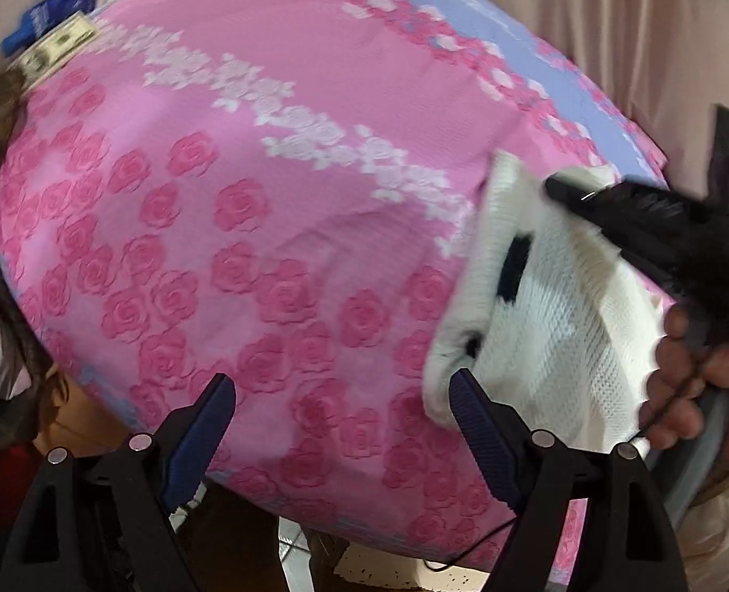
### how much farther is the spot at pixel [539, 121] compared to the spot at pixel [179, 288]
17.6cm.

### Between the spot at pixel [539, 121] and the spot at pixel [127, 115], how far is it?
47.1cm.

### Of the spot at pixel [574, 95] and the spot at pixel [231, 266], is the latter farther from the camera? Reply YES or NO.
NO.

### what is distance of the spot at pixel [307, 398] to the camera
18.3cm.

